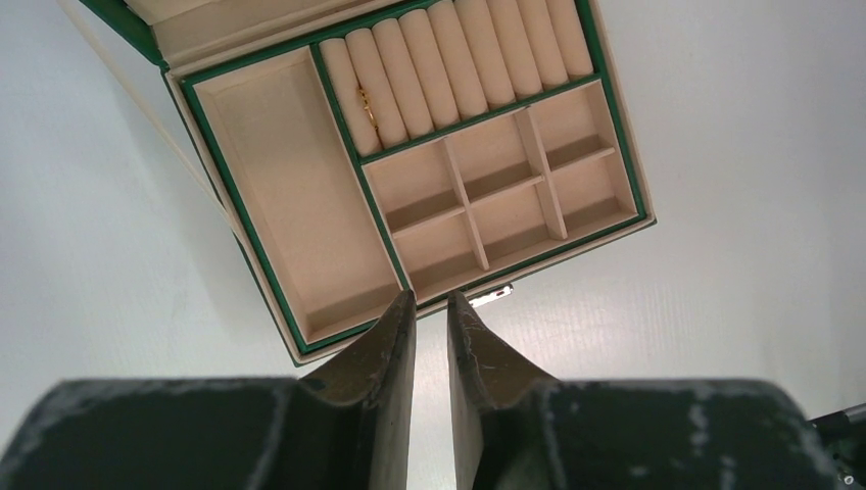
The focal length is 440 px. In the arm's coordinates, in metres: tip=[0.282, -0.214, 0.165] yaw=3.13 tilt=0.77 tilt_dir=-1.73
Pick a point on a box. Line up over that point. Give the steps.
Box: at (410, 133)
Spot straight below the gripper: (405, 255)
Gap right in the image ~ 0.003 m
Gap up in the image ~ 0.069 m
Image right, in the arm's axes = (cos(yaw), sin(yaw)) = (cos(3.13), sin(3.13)) = (-1.000, 0.012)
Image up, in the arm's axes = (-sin(yaw), cos(yaw)) = (-0.012, -1.000)
Move = gap right * image right + gap up * image up = 0.003 * (-1.000, 0.012) + 0.069 * (-0.012, -1.000) = (-0.004, -0.069) m
New position = tip + move = (0.282, -0.214) + (-0.004, -0.069) = (0.278, -0.283) m
Length of the move = sqrt((-0.004)**2 + (-0.069)**2) = 0.069 m
Lined up to begin with (within 0.02 m)? 0.069 >= 0.02, so no
